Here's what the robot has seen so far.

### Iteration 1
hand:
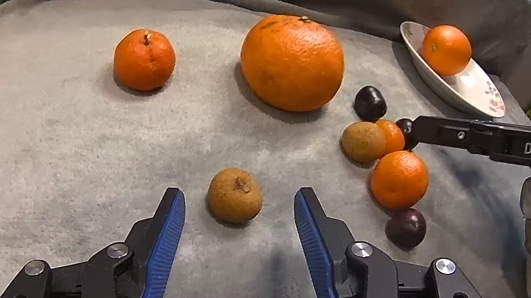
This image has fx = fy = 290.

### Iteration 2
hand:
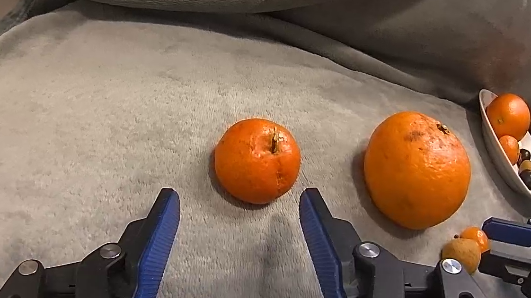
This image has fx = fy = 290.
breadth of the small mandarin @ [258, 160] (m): 0.04

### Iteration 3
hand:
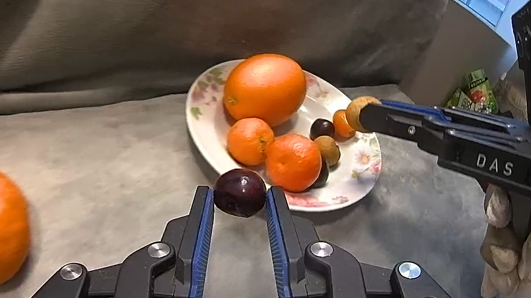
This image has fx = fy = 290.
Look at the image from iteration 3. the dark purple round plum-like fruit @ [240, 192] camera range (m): 0.11
